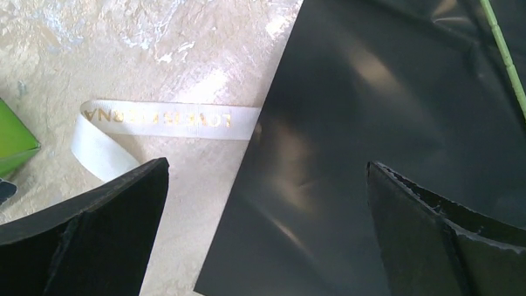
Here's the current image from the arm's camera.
The black paper sheet located at [390, 77] lies roughly 13.7 centimetres from the fingertips.
